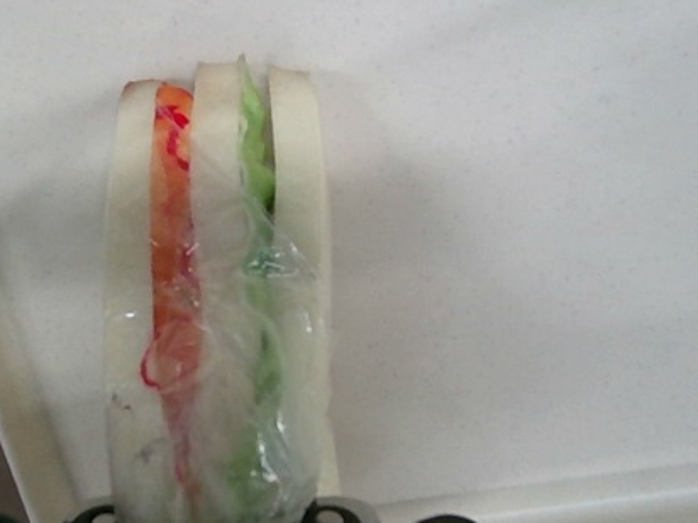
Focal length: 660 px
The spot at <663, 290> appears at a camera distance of 19 centimetres.
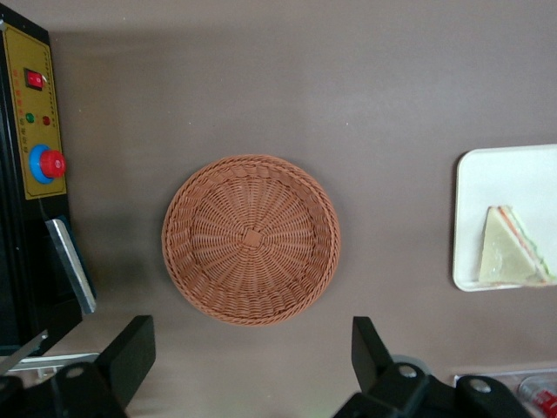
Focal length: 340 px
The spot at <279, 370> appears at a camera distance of 67 centimetres.
